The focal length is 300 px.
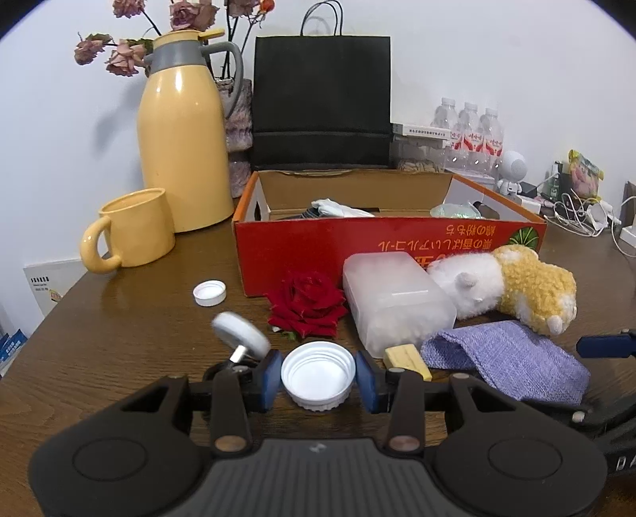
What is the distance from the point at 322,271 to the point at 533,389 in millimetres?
186

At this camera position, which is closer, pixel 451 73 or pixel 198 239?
pixel 198 239

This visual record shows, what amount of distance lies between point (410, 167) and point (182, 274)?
17.59 inches

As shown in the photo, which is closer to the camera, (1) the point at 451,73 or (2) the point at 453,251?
(2) the point at 453,251

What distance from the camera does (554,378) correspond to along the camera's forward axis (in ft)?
0.48

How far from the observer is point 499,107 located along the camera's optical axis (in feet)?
1.76

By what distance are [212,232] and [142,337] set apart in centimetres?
22.0

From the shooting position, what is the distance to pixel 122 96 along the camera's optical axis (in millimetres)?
481

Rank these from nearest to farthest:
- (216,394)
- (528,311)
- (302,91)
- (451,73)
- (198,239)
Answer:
(216,394)
(528,311)
(198,239)
(302,91)
(451,73)

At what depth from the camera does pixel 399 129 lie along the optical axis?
1.475 feet

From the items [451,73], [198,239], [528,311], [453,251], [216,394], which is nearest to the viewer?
[216,394]

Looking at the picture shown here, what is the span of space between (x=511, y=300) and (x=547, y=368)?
0.209ft

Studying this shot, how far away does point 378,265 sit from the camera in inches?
8.85

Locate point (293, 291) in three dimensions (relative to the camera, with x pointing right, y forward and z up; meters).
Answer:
(-0.018, 0.216, -0.003)

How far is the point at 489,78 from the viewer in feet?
1.63

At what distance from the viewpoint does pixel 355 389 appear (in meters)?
0.17

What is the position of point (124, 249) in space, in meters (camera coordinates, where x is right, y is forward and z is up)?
(-0.234, 0.298, 0.045)

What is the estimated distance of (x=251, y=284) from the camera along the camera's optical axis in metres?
0.25

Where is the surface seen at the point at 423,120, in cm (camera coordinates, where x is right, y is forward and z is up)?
(23.9, 57.0, 38.3)

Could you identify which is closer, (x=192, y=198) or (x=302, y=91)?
(x=192, y=198)

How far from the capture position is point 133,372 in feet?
0.59

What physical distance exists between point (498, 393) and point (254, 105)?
0.55 meters

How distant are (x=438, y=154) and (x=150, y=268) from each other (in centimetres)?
53.3
